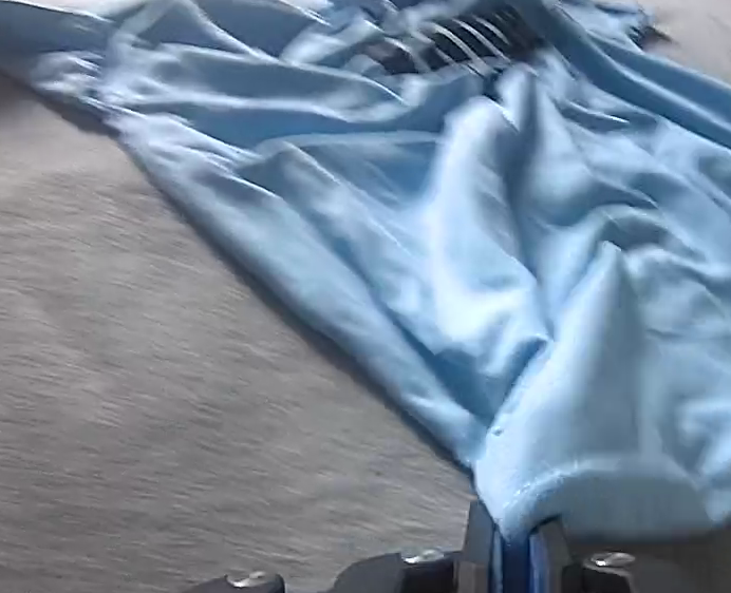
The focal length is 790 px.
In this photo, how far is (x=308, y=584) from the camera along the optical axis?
190 mm

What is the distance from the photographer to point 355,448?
227 millimetres

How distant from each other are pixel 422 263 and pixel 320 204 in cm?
5.1

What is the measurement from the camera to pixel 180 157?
0.326 metres

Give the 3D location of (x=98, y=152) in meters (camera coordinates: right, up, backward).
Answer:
(-0.121, 0.064, -0.334)

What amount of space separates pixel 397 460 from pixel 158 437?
0.231 feet

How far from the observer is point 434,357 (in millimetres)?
256

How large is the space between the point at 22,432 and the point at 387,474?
0.359ft

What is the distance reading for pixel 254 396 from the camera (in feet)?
0.776

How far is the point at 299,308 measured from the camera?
0.265 metres

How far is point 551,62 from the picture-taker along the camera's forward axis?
46.3 centimetres

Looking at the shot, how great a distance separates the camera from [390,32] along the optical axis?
45.2cm

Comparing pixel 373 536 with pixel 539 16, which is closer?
pixel 373 536

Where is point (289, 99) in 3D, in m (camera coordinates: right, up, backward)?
(-0.039, 0.097, -0.381)

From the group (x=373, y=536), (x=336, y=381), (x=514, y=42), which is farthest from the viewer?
(x=514, y=42)

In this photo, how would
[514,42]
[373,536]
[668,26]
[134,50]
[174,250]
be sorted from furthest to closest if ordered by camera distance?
[668,26]
[514,42]
[134,50]
[174,250]
[373,536]

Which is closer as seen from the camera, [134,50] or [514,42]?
[134,50]

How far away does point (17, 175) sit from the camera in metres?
0.312

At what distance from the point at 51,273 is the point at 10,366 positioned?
0.046 meters

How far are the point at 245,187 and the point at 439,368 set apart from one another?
116 mm

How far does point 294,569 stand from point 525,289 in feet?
0.439

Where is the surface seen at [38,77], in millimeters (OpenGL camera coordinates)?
(-176, 114, -378)
